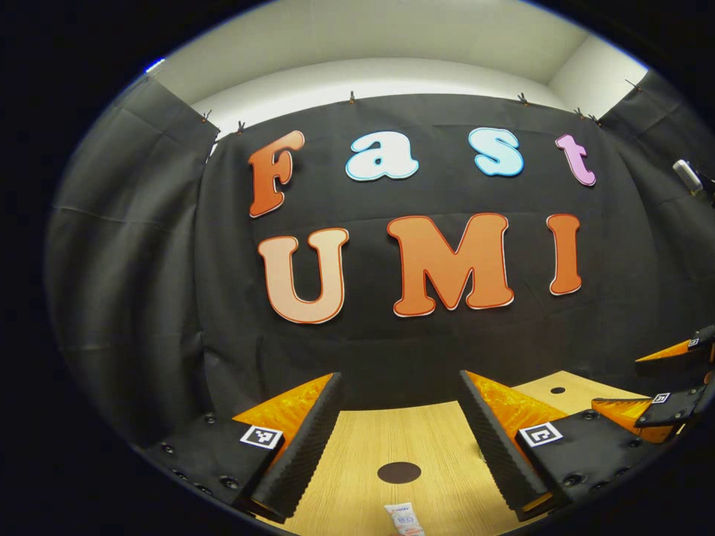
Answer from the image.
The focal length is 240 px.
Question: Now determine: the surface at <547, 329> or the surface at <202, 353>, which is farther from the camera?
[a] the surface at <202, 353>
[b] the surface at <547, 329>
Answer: [a] the surface at <202, 353>

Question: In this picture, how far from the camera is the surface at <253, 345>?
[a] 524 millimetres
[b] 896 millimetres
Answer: [b] 896 millimetres

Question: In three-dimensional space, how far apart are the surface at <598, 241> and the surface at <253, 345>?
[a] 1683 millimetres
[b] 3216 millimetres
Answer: [a] 1683 millimetres

